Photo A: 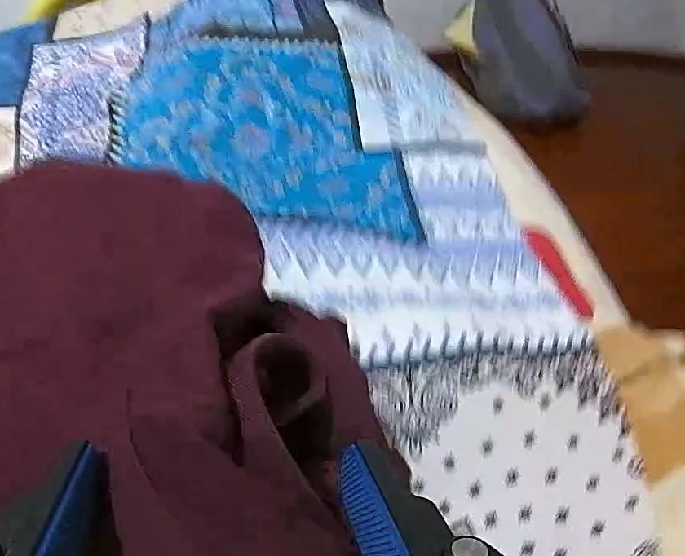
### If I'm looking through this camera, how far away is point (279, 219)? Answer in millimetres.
345 mm

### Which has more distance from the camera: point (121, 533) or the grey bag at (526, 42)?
the grey bag at (526, 42)

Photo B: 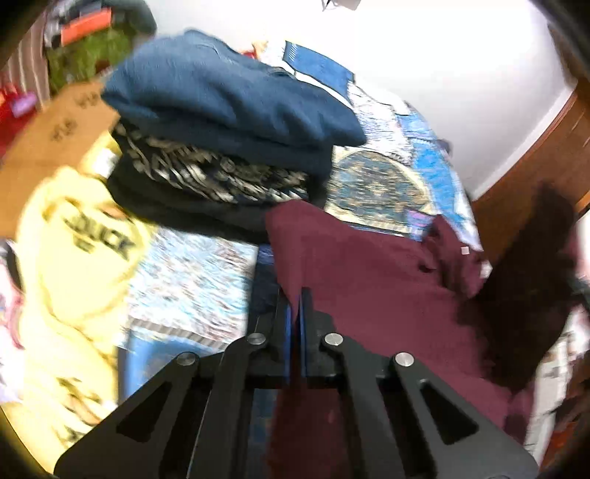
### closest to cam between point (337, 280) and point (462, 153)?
point (337, 280)

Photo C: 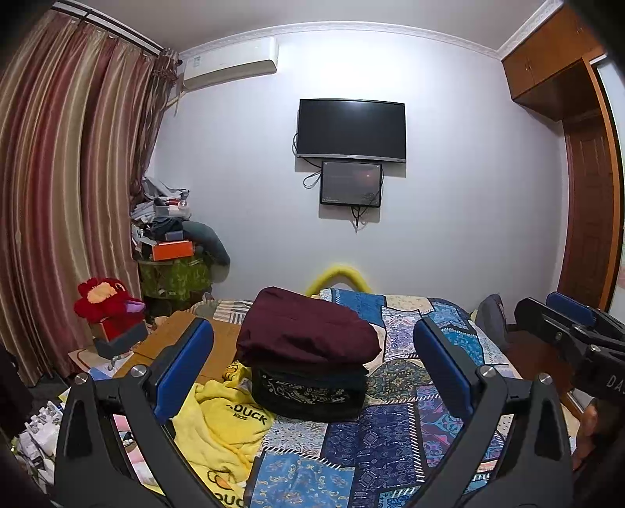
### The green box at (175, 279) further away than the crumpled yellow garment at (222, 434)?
yes

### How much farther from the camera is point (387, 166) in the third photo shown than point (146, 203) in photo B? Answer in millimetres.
1240 mm

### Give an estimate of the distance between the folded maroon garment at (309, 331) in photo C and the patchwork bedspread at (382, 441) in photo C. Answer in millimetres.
273 mm

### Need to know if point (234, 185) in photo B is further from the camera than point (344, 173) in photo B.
no

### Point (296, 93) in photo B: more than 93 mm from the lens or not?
yes

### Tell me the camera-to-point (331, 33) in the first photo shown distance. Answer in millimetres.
516 mm

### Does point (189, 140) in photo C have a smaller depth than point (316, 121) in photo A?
no

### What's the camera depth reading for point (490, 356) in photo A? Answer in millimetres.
271 mm

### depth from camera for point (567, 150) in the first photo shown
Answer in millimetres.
1189 mm

